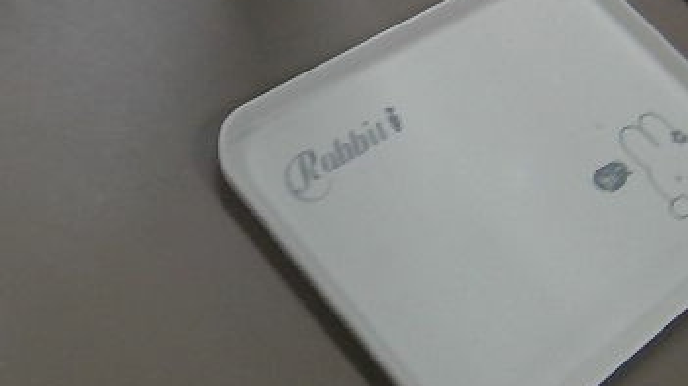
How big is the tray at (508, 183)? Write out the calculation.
True span ~ 22.3 cm
Edges: (384, 33), (650, 340)
Span in pixels = sqrt((650 - 384)**2 + (340 - 33)**2) = 406 px
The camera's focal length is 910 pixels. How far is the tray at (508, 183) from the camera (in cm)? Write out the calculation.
Depth = focal length * true span / span in pixels = 910 * 22.3 / 406 = 50.0 cm
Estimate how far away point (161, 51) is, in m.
0.503
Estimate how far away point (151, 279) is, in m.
0.441
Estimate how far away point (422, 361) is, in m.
0.449
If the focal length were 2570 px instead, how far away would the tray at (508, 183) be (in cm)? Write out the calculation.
Depth = focal length * true span / span in pixels = 2570 * 22.3 / 406 = 141.2 cm
